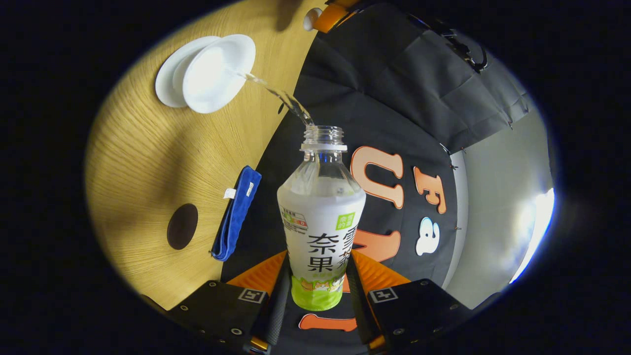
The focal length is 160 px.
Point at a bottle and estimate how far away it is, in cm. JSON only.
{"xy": [321, 195], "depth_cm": 8.0}
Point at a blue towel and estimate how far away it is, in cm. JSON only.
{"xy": [248, 180], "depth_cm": 41.0}
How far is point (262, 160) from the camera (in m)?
0.55
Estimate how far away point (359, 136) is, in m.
0.71
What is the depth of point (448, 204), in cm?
80.3
